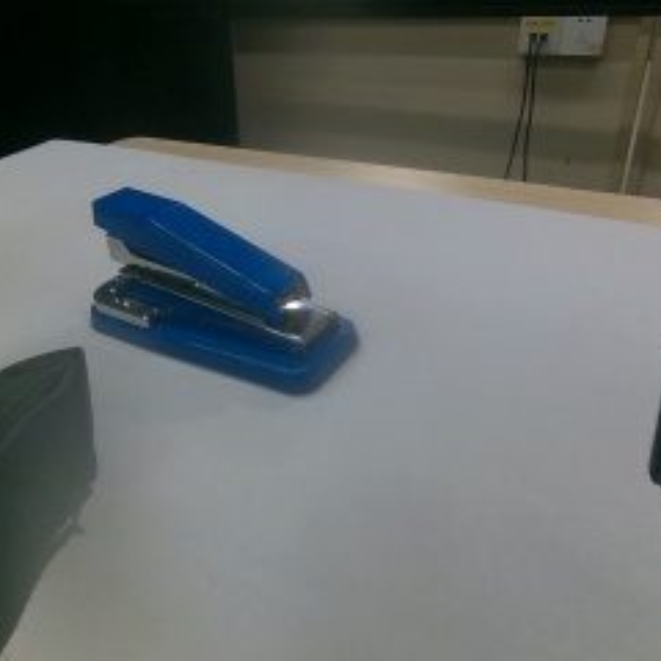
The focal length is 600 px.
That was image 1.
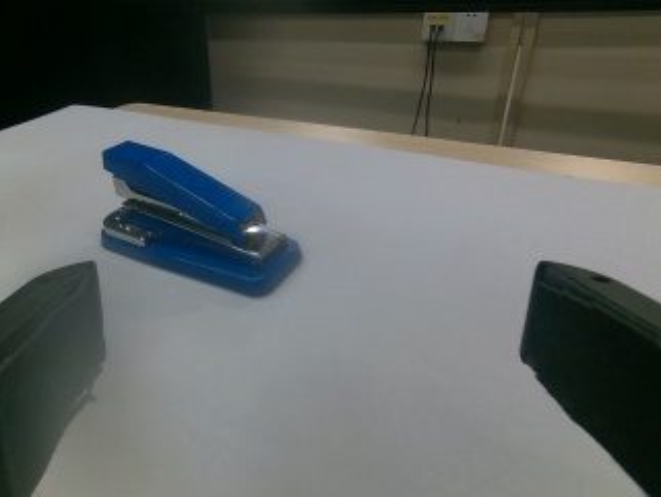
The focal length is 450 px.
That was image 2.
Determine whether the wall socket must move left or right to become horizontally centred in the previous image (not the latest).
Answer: Left
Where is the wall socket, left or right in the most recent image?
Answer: Right
